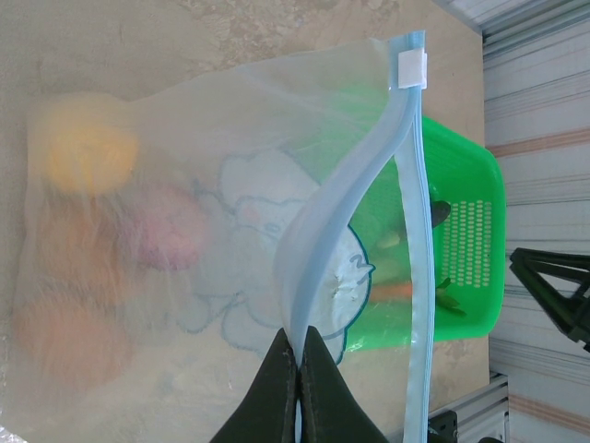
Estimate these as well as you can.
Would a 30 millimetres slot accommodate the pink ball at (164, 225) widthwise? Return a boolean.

False

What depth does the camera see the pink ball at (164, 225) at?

33.2 centimetres.

